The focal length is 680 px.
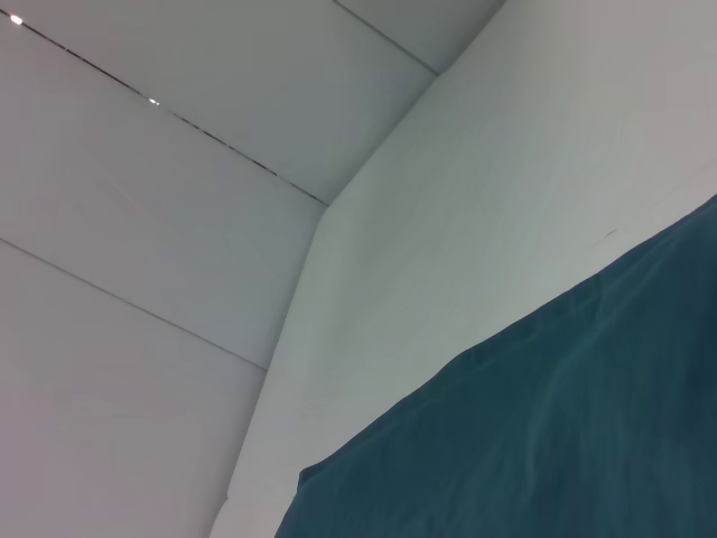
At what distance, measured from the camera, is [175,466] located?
0.97 meters

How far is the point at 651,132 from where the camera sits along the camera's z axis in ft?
1.51

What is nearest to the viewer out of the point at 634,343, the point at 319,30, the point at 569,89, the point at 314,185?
the point at 634,343

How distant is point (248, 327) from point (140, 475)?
294mm

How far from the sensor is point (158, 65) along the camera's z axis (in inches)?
46.22

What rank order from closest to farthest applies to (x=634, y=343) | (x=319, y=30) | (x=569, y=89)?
(x=634, y=343) → (x=569, y=89) → (x=319, y=30)

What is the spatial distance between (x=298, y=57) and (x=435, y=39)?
22.7 cm

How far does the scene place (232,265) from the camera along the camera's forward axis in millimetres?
1181

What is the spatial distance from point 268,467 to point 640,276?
571 mm

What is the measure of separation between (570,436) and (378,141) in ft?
2.94

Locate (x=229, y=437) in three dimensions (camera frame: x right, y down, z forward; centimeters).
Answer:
(-20.5, 24.9, 102.7)

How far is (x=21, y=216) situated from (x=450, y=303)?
742 millimetres

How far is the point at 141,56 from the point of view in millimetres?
1166

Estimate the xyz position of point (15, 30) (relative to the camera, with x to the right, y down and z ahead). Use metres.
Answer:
(-0.588, -0.406, 1.150)

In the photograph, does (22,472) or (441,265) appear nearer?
(441,265)

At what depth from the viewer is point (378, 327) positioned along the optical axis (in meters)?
0.74

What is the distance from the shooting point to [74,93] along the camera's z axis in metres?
1.17

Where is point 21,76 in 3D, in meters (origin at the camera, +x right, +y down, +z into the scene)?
(-0.568, -0.324, 1.133)

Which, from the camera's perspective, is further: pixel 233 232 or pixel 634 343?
pixel 233 232

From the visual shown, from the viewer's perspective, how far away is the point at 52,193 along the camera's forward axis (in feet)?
3.52

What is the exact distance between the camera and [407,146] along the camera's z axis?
1030 millimetres

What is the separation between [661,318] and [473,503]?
0.16 metres
